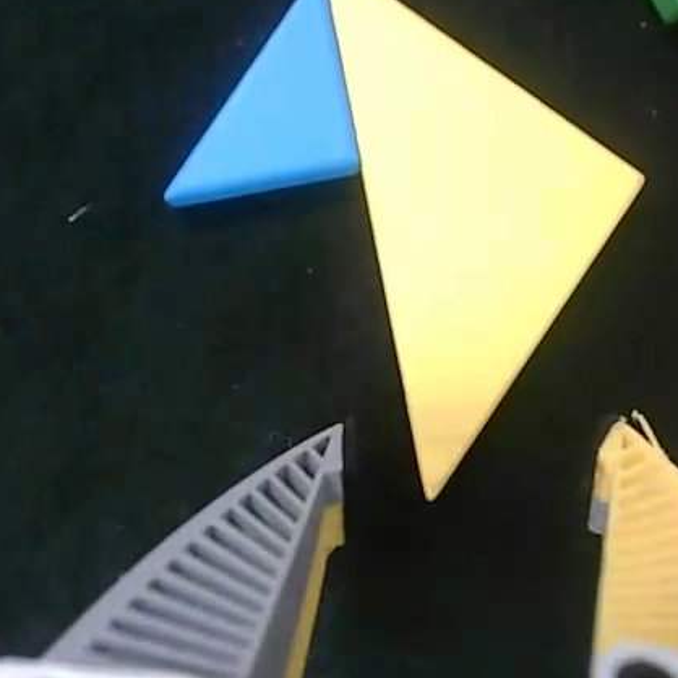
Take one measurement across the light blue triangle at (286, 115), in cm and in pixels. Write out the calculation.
Physical span ≈ 2.5 cm
Endpoints: (239, 83), (358, 165)
Span in the image = √((358 - 239)² + (165 - 83)²) = 145 px
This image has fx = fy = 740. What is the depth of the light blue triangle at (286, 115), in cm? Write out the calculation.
Depth = focal length × physical span / span in the image = 740 × 2.5 / 145 = 12.8 cm
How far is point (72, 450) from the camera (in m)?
0.130
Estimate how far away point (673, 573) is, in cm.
9.2
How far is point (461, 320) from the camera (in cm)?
13.2
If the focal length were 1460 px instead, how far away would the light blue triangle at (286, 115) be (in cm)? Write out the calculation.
Depth = focal length × physical span / span in the image = 1460 × 2.5 / 145 = 25.2 cm
